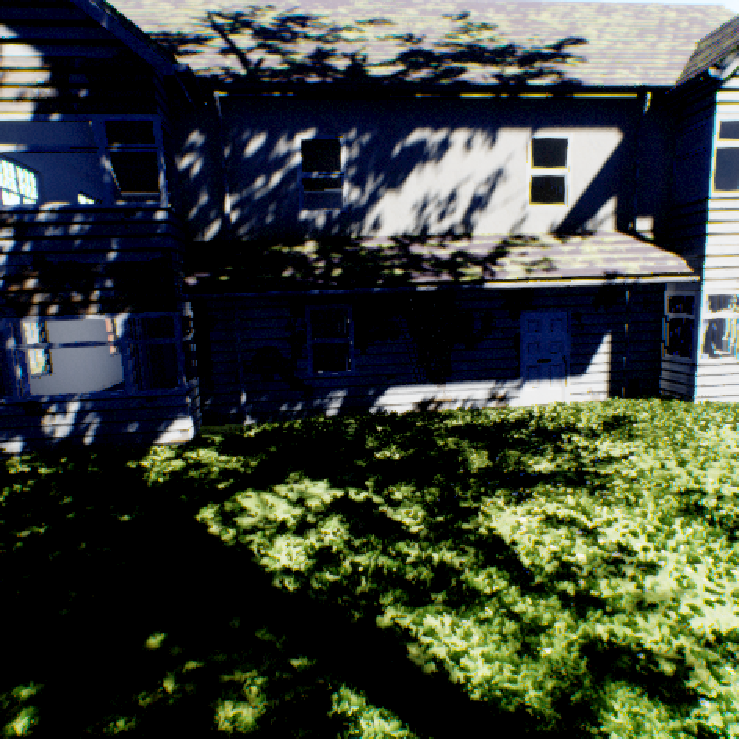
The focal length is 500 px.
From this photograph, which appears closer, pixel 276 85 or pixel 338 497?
pixel 338 497

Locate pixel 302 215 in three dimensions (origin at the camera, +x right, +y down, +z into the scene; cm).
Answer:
(-142, -326, 1077)

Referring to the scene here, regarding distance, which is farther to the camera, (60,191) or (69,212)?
(60,191)

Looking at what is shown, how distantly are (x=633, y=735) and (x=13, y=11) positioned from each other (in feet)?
42.4

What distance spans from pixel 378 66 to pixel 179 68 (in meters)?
4.47

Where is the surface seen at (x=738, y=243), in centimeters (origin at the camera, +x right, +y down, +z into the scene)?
(785, -266, 1075)

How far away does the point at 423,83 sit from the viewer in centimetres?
1045

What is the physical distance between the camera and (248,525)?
665 centimetres

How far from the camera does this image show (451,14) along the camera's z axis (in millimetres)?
14214

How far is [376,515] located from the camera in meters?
6.84

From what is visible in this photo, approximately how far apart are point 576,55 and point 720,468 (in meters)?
9.97

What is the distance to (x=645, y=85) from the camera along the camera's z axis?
432 inches

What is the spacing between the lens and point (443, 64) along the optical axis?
11.3 meters

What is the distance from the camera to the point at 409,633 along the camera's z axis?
4627 mm

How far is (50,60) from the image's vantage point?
886 centimetres

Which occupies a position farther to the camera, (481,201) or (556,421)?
(481,201)

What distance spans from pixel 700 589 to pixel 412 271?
7.05 meters

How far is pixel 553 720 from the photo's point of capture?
3.76 m

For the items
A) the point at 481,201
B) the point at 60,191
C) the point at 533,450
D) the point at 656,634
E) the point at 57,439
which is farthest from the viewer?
the point at 60,191

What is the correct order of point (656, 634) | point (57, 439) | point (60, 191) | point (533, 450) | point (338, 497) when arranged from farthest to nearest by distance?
point (60, 191)
point (57, 439)
point (533, 450)
point (338, 497)
point (656, 634)

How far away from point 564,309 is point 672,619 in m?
7.98

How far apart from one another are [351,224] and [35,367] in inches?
939

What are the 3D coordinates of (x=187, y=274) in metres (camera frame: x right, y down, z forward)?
(-3.54, -1.82, 9.80)
